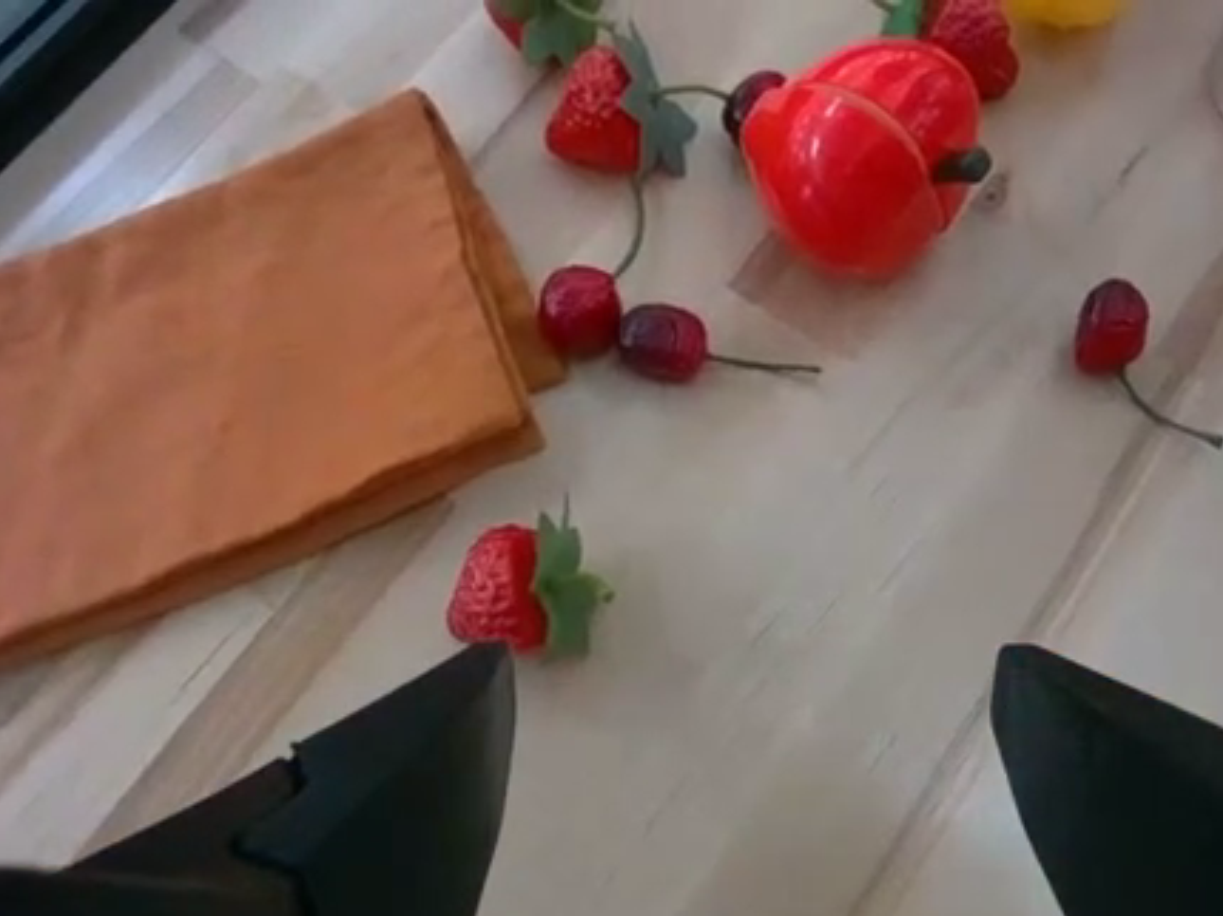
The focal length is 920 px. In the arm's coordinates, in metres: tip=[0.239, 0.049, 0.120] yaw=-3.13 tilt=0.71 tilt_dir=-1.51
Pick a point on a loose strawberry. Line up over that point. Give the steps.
Loose strawberry: pixel (513, 587)
Going straight down, the gripper lands at: (741, 780)
Error right in the picture ≈ -0.053 m
Error up in the picture ≈ 0.042 m
Picture right, in the arm's axes = (cos(yaw), sin(yaw)) = (cos(-3.13), sin(-3.13)) = (-1.000, -0.012)
Picture up, in the arm's axes = (-sin(yaw), cos(yaw)) = (0.012, -1.000)
Move = error right × picture right + error up × picture up = -0.053 × (-1.000, -0.012) + 0.042 × (0.012, -1.000) = (0.054, -0.041) m
Goal = tip + move = (0.239, 0.049) + (0.054, -0.041) = (0.293, 0.008) m
Distance to move = √(0.054² + (-0.041)²) = 0.068 m
Lined up before the move (within 0.02 m)? 0.068 ≥ 0.02, so no
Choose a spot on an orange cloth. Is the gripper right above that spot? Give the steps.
Orange cloth: pixel (95, 399)
Going straight down, the gripper lands at: (741, 780)
Error right in the picture ≈ -0.183 m
Error up in the picture ≈ 0.106 m
Picture right, in the arm's axes = (cos(yaw), sin(yaw)) = (cos(-3.13), sin(-3.13)) = (-1.000, -0.012)
Picture up, in the arm's axes = (-sin(yaw), cos(yaw)) = (0.012, -1.000)
Move = error right × picture right + error up × picture up = -0.183 × (-1.000, -0.012) + 0.106 × (0.012, -1.000) = (0.184, -0.104) m
Goal = tip + move = (0.239, 0.049) + (0.184, -0.104) = (0.423, -0.055) m
Distance to move = √(0.184² + (-0.104)²) = 0.211 m
Lined up (within 0.02 m)? 0.211 ≥ 0.02, so no
